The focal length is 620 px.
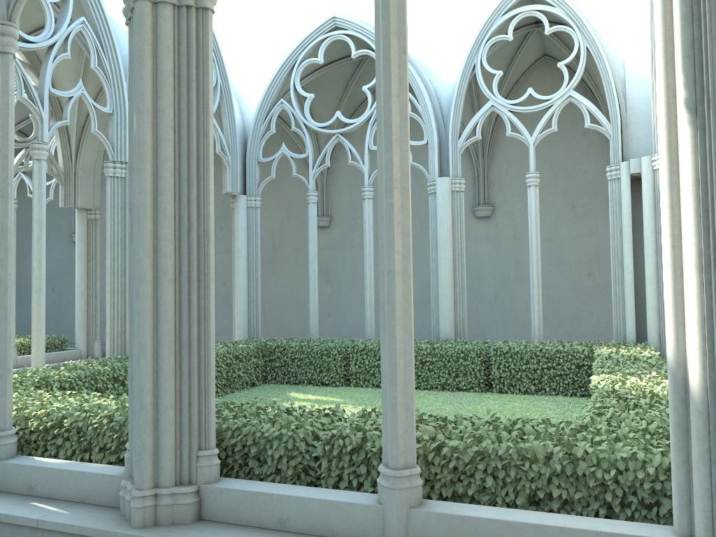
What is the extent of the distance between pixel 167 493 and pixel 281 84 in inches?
442

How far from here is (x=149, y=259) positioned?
409 centimetres

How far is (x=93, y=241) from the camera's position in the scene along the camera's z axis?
15.5 metres

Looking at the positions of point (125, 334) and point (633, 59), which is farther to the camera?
point (633, 59)

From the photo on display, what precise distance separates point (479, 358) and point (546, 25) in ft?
20.9

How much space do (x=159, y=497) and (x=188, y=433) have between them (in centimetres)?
44

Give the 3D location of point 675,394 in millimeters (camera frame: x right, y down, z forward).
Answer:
(1605, 637, 3131)

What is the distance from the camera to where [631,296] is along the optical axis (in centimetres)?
1070

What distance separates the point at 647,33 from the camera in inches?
459

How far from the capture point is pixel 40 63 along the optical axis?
47.0 feet

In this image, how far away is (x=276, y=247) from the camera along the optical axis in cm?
1838

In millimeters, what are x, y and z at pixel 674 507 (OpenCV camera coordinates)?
(1602, 1209, 3140)

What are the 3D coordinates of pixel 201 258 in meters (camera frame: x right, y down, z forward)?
(-1.07, -0.07, 4.21)

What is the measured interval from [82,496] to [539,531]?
10.4 feet

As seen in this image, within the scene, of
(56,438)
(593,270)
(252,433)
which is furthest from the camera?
(593,270)

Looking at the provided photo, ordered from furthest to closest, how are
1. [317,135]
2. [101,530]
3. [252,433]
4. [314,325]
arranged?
1. [317,135]
2. [314,325]
3. [252,433]
4. [101,530]

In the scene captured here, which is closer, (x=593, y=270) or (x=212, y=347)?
(x=212, y=347)

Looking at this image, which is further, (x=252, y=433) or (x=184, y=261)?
(x=252, y=433)

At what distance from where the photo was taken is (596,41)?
36.8 ft

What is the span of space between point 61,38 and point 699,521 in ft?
32.1

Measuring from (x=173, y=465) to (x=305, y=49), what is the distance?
11.2m

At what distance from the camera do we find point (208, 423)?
418 cm

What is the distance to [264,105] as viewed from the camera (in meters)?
13.8
